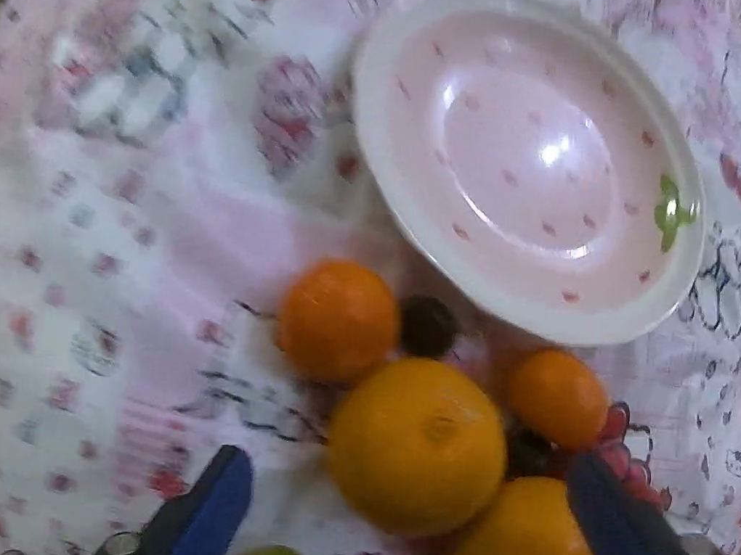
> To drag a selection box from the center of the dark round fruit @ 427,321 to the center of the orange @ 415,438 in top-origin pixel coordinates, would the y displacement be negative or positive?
positive
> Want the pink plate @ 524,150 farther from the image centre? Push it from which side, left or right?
left
